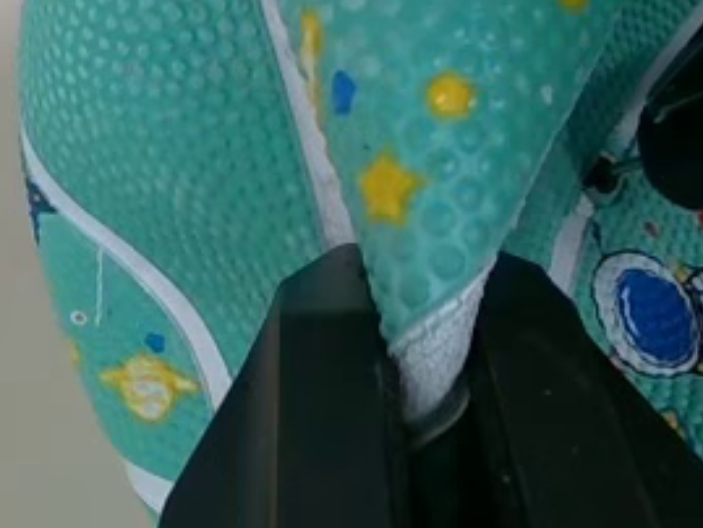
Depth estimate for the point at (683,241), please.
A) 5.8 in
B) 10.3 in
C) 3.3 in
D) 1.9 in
A

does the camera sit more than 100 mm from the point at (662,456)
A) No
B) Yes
A

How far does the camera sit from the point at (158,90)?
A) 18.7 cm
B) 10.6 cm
B

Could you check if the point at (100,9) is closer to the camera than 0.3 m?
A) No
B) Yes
B

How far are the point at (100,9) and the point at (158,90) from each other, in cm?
1.1 cm

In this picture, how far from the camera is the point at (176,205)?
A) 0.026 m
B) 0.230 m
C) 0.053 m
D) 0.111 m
D

